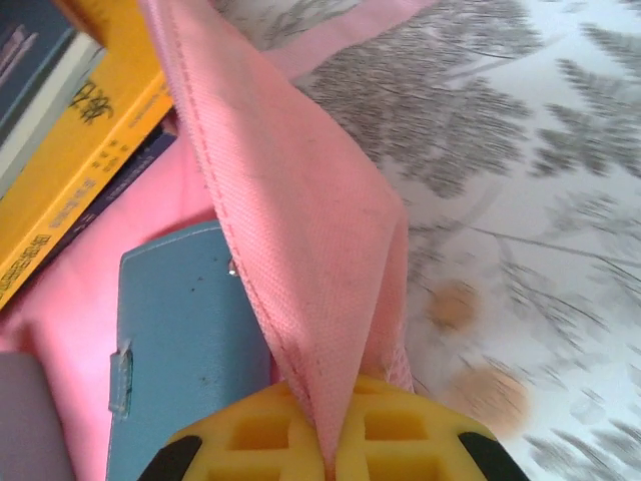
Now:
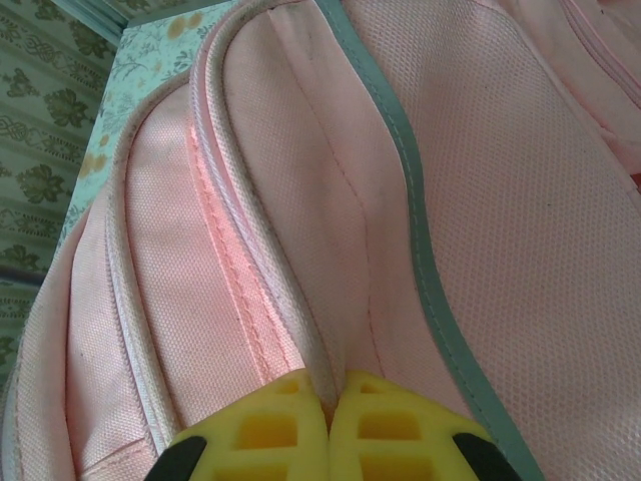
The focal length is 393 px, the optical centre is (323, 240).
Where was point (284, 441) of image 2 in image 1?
on the gripper
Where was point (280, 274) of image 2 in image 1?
moved
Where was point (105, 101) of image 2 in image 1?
out of view
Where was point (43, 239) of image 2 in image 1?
out of view
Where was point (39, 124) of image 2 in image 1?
out of view
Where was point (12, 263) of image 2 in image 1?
out of view
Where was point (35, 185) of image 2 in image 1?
out of view
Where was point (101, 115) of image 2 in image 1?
out of view
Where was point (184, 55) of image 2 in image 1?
out of view
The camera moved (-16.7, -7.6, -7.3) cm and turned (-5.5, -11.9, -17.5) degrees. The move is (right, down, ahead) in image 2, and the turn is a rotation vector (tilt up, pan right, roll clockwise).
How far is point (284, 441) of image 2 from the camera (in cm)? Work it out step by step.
In image 1: it moves with the camera, so can't triangulate
Depth ≈ 7.0 cm
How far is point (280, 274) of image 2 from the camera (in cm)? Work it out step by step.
In image 1: it moved, so can't triangulate
Depth ≈ 8.7 cm
